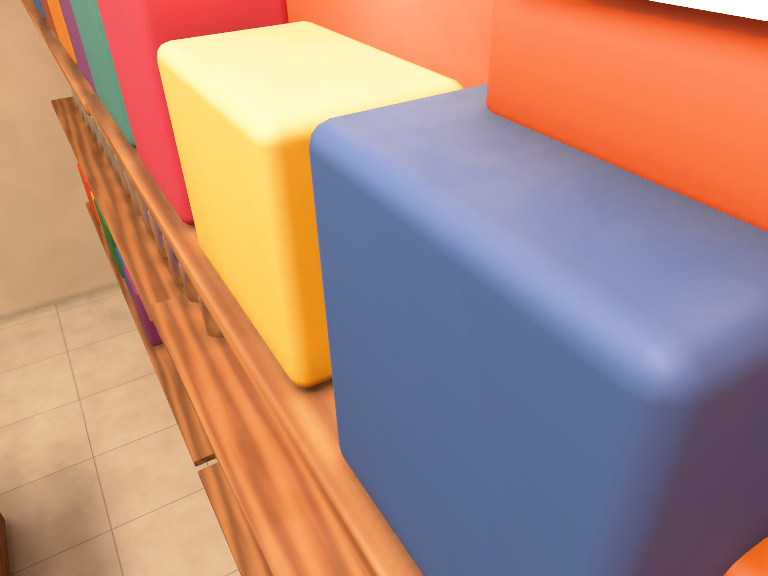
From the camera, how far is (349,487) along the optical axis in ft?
1.112

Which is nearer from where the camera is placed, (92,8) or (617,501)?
(617,501)

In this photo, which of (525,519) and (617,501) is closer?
(617,501)

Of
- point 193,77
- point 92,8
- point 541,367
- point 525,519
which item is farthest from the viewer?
point 92,8

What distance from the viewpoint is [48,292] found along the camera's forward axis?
347.3cm

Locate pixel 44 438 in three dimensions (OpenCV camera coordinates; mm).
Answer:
(-1477, 655, 2686)

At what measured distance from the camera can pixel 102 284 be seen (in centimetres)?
361.2

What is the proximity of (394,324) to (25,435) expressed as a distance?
3.004 meters

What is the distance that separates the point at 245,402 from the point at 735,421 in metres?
0.877

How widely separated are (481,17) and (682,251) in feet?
2.485

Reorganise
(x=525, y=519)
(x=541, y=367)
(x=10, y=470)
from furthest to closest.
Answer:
(x=10, y=470), (x=525, y=519), (x=541, y=367)

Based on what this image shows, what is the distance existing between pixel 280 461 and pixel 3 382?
273.4 centimetres

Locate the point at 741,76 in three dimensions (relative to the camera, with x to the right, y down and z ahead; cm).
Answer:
(8.9, -5.3, 15.4)

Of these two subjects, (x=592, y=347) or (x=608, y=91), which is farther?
(x=608, y=91)

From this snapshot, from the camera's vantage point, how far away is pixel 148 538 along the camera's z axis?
7.446ft

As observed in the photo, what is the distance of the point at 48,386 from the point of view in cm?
295.7

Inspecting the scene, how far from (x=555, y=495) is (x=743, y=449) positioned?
0.048 meters

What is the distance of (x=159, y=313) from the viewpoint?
1153mm

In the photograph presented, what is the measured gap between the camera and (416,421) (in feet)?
0.771

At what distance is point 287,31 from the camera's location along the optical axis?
460 mm

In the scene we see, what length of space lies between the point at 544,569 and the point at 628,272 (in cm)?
9.6

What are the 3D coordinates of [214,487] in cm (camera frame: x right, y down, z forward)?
(-38.6, 45.5, 140.7)

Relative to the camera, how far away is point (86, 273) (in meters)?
3.532
